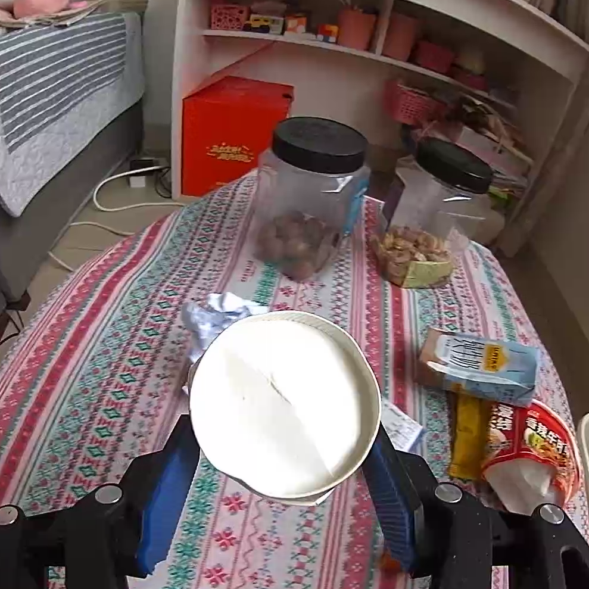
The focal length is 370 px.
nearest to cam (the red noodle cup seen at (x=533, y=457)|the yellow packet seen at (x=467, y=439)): red noodle cup
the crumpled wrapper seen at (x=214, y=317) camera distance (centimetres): 24.8
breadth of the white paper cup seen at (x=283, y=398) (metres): 0.053
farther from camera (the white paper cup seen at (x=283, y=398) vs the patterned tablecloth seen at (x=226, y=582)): patterned tablecloth
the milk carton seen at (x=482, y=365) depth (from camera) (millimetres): 304
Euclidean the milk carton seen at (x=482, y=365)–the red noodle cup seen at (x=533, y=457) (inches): 4.1
